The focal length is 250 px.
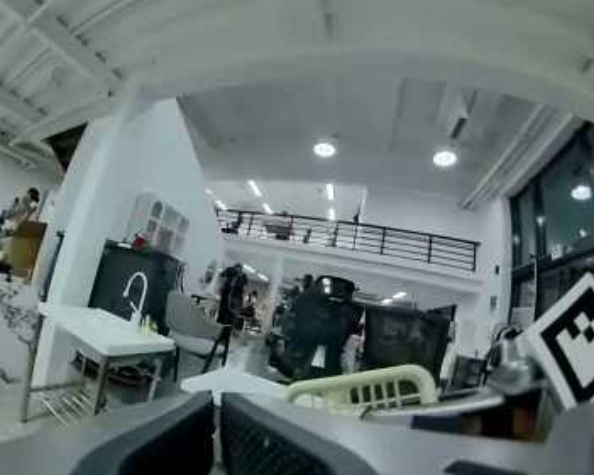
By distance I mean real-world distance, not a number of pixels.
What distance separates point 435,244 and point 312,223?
133.13 inches

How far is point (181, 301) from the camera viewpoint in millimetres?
1472

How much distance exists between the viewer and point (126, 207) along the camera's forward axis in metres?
2.73

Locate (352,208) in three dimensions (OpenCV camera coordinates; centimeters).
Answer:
(167.4, -85.9, 793.5)

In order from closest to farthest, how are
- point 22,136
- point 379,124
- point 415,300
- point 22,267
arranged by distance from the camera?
point 22,267
point 22,136
point 379,124
point 415,300

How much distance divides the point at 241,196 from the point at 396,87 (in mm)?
5467

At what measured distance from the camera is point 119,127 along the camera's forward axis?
63.46 inches

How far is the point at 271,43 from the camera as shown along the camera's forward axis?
1.59 meters

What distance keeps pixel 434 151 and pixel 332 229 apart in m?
3.37

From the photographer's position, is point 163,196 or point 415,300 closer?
point 163,196

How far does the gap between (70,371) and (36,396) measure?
0.34 meters

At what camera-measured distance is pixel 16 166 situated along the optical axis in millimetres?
2580

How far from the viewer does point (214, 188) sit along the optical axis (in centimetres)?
839.0

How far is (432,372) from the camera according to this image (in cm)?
129.3

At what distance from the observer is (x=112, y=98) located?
6.137ft

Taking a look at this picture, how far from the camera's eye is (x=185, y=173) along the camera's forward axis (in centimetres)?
399.9

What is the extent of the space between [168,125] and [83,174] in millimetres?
1779

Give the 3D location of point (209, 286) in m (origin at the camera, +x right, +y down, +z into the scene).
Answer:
(-1.852, 1.052, 5.155)

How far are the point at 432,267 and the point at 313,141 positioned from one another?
4532 mm

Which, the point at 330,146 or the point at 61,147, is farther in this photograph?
the point at 330,146

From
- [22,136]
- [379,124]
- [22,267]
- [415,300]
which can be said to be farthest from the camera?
[415,300]

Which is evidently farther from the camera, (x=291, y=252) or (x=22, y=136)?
(x=291, y=252)

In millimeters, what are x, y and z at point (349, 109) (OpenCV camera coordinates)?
(1325, -2988, 5959)
